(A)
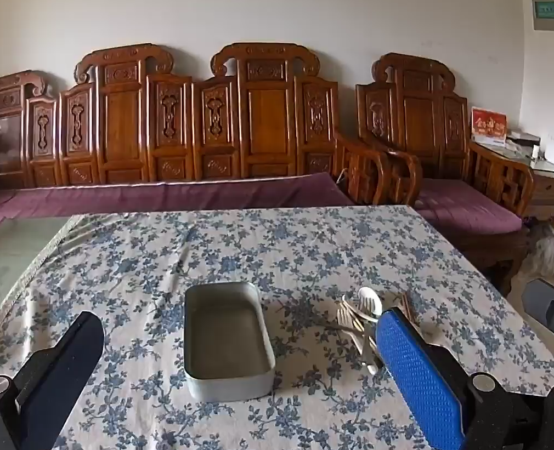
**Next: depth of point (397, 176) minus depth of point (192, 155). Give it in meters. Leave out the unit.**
-0.29

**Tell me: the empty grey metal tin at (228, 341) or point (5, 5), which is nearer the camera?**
empty grey metal tin at (228, 341)

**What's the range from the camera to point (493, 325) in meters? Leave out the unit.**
0.55

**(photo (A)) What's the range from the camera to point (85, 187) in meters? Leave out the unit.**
1.45

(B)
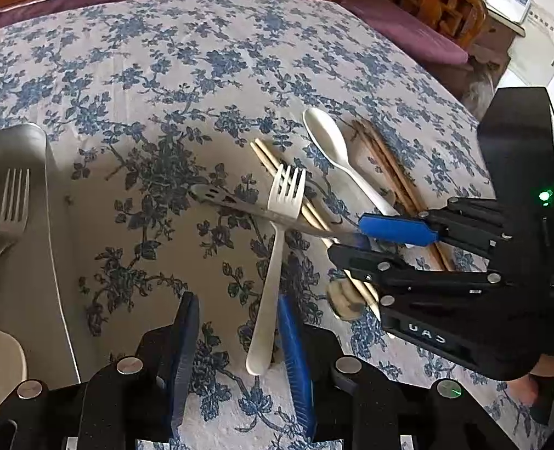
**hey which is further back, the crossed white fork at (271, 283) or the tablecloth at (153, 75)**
tablecloth

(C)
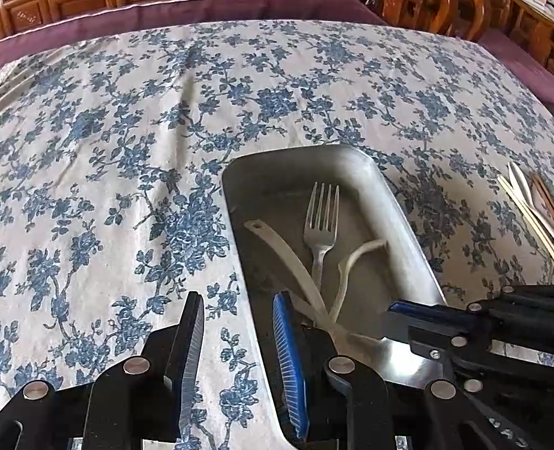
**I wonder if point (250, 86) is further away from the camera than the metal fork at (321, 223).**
yep

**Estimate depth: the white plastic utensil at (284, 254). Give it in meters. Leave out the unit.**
0.24

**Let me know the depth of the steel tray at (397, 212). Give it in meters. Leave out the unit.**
0.24

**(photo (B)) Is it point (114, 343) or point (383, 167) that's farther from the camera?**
point (383, 167)

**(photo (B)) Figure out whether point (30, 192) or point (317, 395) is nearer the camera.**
point (317, 395)

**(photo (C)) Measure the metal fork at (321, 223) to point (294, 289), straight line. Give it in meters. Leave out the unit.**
0.06

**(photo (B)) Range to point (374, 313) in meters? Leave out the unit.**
0.22

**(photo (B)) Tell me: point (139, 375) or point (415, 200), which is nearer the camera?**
point (139, 375)

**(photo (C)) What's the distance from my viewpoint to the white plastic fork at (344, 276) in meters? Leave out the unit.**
0.25

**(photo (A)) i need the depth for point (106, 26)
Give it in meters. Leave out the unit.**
1.32

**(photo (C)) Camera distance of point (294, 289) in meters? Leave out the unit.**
0.25

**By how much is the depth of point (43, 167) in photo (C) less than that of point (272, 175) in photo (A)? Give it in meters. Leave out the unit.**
1.31

